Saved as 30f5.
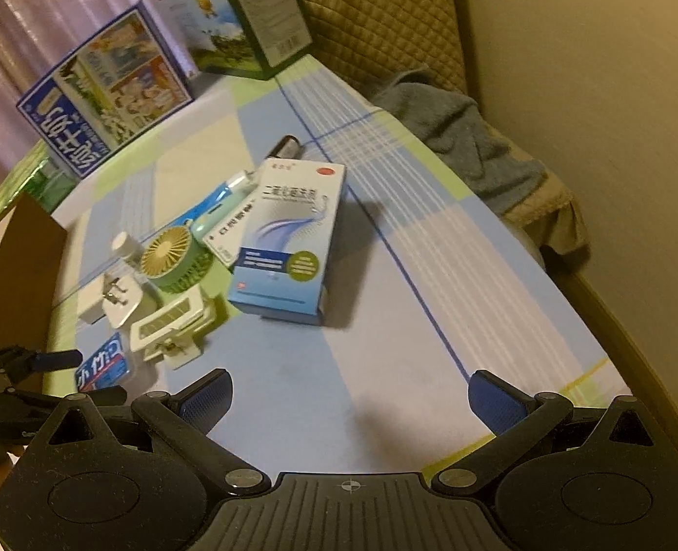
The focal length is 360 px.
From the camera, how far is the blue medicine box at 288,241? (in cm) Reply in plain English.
The z-distance from the camera to the blue medicine box at 288,241 is 25.6 cm.
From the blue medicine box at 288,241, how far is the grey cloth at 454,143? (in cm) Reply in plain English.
Going straight from the blue medicine box at 288,241 to the grey cloth at 454,143 covers 56.7 cm.
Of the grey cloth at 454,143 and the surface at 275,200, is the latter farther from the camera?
no
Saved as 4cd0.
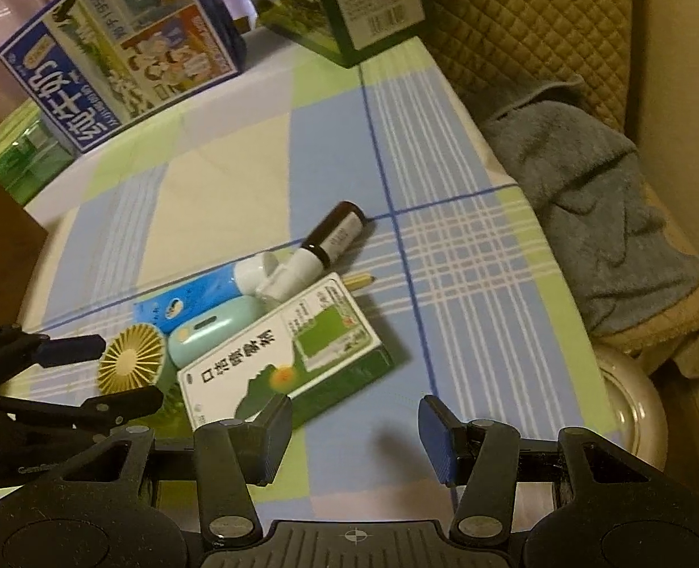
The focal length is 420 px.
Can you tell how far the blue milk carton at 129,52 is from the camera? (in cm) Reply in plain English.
Seen from the camera, the blue milk carton at 129,52 lies at a depth of 42.1 cm.
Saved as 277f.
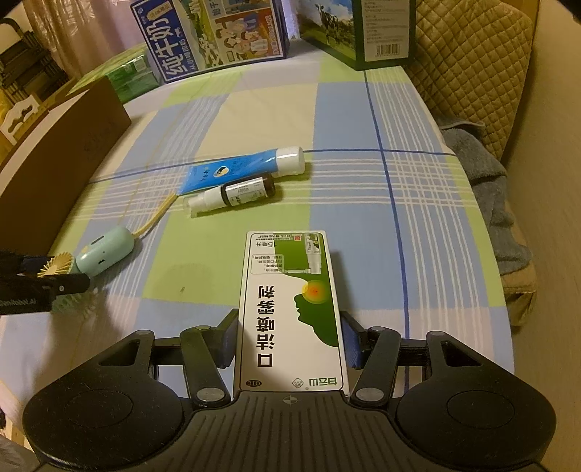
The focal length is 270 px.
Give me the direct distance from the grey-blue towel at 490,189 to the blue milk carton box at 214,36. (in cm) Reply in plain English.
The distance separating the grey-blue towel at 490,189 and the blue milk carton box at 214,36 is roughly 68.0 cm.
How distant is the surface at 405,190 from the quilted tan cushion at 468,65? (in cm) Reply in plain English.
The quilted tan cushion at 468,65 and the surface at 405,190 are 53.7 cm apart.
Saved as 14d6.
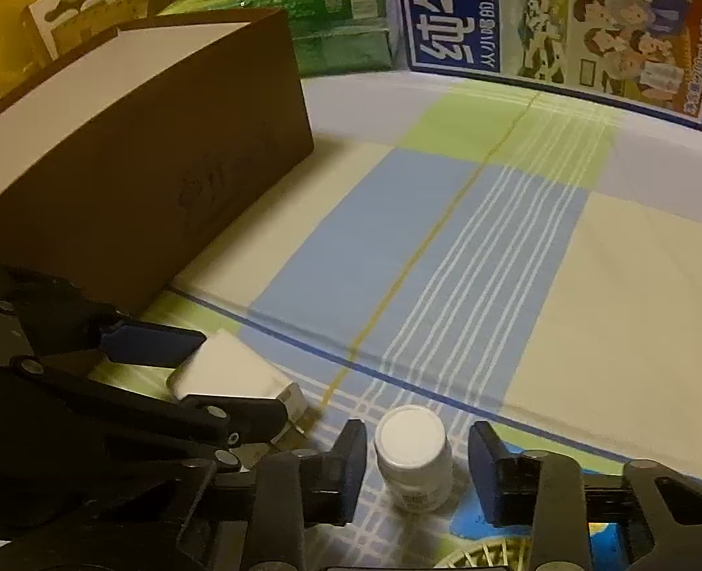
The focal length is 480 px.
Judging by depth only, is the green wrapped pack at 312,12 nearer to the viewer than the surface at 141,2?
yes
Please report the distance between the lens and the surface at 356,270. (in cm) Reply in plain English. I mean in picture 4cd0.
From where the picture was taken, the surface at 356,270 is about 27.9 cm away.
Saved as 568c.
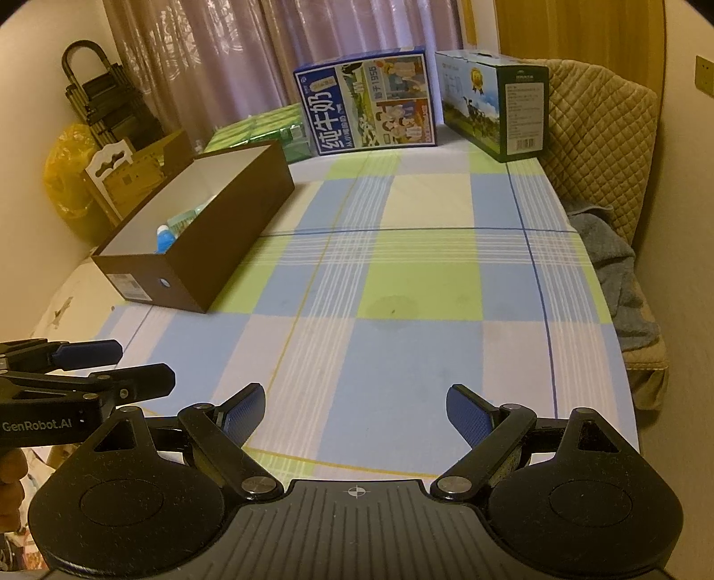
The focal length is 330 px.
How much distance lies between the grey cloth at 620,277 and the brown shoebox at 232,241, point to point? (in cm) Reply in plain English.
In the real scene, the grey cloth at 620,277 and the brown shoebox at 232,241 are separated by 85.0 cm, point to point.
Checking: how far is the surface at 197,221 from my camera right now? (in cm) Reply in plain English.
The camera sees the surface at 197,221 at a depth of 42.0 cm.
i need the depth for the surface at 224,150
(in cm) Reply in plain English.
In camera coordinates, the surface at 224,150 has a depth of 61.9 cm.
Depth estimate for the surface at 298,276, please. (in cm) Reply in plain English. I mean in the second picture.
The range from the camera to the surface at 298,276 is 25.8 cm.
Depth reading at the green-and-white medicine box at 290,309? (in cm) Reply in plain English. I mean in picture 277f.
Looking through the camera, the green-and-white medicine box at 290,309 is about 13.0 cm away.
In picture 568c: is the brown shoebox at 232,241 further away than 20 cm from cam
yes
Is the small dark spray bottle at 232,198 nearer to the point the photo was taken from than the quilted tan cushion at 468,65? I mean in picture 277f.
yes
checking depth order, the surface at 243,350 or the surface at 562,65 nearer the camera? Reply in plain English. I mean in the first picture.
Of the surface at 243,350 and the surface at 562,65, the camera is closer to the surface at 243,350.
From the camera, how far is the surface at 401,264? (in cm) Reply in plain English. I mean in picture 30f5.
In camera coordinates, the surface at 401,264 has a depth of 28.5 cm.
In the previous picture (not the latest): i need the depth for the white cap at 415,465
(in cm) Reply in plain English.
The estimated depth of the white cap at 415,465 from the camera is 15.0 cm.
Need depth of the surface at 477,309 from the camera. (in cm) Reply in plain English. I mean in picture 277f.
The surface at 477,309 has a depth from the camera of 17.1 cm.
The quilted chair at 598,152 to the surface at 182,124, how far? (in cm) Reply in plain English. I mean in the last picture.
The actual distance between the quilted chair at 598,152 and the surface at 182,124 is close to 211.6 cm.
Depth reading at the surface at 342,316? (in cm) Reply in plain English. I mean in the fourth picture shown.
From where the picture was taken, the surface at 342,316 is about 25.6 cm away.
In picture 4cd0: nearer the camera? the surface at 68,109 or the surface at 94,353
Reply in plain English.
Of the surface at 68,109 and the surface at 94,353, the one in front from the camera's view is the surface at 94,353.
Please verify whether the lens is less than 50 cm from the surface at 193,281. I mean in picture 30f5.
yes
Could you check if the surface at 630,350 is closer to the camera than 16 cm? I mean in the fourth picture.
no
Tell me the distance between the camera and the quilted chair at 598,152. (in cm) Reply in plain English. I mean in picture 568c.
Relative to the camera, the quilted chair at 598,152 sits at a depth of 62.0 cm.
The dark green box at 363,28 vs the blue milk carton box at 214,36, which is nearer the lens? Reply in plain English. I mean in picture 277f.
Between the blue milk carton box at 214,36 and the dark green box at 363,28, the nearer to the camera turns out to be the dark green box.
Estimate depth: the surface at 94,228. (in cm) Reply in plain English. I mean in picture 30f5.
The camera sees the surface at 94,228 at a depth of 46.6 cm.
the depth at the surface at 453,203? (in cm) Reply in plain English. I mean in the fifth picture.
The image puts the surface at 453,203 at a depth of 51.6 cm.
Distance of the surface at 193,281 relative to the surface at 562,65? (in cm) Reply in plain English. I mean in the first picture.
From the surface at 562,65 to the surface at 193,281 it is 78.3 cm.
